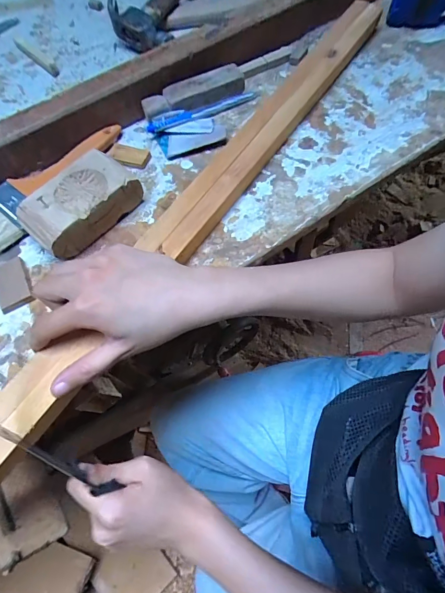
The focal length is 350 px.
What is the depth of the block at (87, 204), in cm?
33.1
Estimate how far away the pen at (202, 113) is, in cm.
39.5
